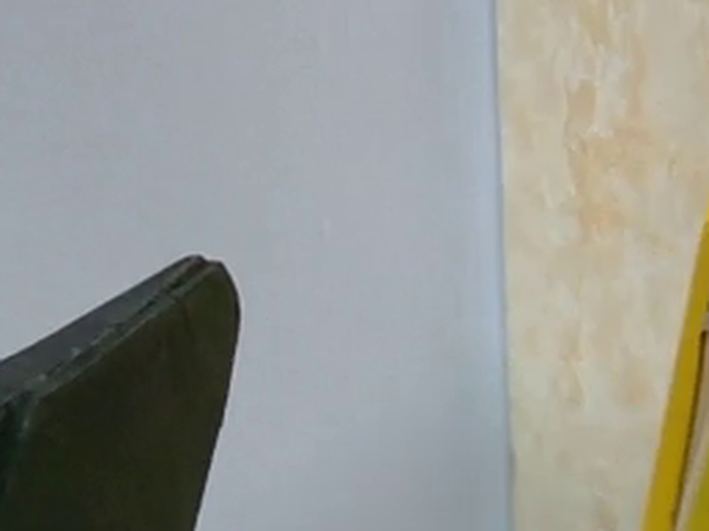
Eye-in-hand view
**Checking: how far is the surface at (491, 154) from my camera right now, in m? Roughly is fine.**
0.67 meters.

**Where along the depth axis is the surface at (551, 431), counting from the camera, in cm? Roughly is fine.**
62 centimeters.

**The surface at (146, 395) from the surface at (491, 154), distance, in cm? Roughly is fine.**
56 centimeters.

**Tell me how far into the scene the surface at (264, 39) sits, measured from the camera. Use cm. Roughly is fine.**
64 centimeters.

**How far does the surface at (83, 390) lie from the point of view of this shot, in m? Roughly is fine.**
0.11 meters.

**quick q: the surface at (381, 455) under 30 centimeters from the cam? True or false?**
False.

